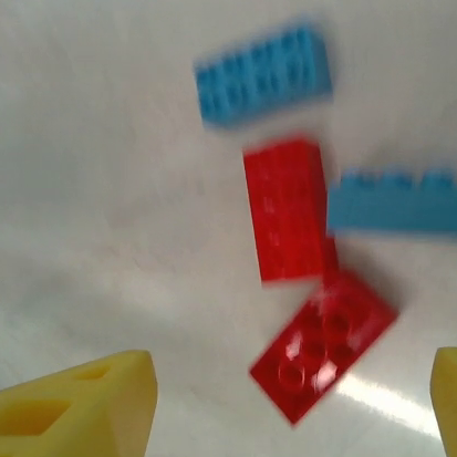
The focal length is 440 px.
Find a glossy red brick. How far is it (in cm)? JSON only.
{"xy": [342, 319], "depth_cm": 17.9}
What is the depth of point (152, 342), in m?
0.254
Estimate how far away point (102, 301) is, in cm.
27.5
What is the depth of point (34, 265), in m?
0.308
